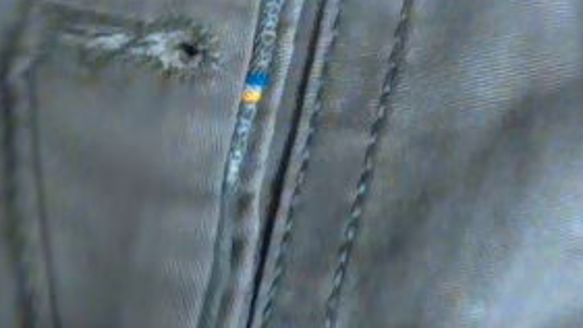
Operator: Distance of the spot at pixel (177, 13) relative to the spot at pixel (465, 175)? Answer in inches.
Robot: 2.2 in.
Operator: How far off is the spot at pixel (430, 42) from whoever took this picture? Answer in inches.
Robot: 4.8 in.
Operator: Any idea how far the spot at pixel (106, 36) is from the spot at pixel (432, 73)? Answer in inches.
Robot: 2.2 in.
